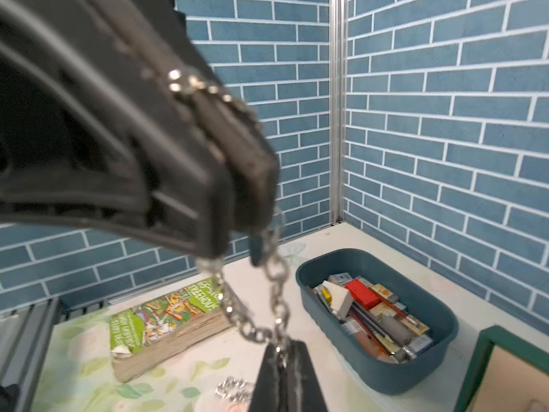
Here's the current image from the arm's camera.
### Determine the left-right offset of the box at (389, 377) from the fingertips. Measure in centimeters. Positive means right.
13.8

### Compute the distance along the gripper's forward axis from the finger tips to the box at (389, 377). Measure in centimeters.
15.8

